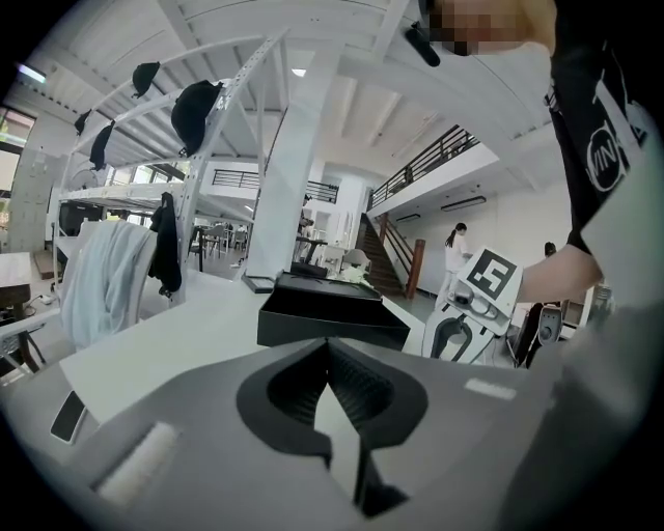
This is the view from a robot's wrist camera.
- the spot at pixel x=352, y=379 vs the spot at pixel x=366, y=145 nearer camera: spot at pixel x=352, y=379
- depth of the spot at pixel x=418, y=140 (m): 4.16
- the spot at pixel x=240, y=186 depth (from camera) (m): 5.23
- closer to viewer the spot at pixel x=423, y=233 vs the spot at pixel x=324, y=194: spot at pixel x=423, y=233
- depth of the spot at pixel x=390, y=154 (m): 5.27
